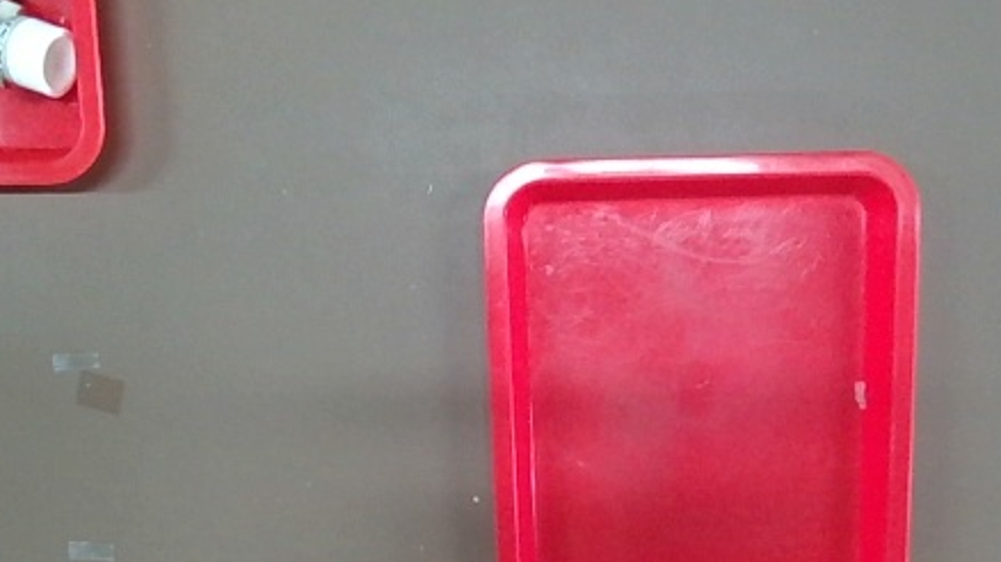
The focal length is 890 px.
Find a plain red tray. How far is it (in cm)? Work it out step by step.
Pixel: (707, 316)
Edges: (494, 420), (910, 409)
Size in pixels = √((910 − 494)² + (420 − 409)²) = 416 px
True size ≈ 25.9 cm
Distance = focal length × true size ÷ size in pixels = 890 × 25.9 ÷ 416 = 55.4 cm
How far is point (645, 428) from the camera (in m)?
0.58
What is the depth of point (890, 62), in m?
0.54
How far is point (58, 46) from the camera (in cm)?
51.7
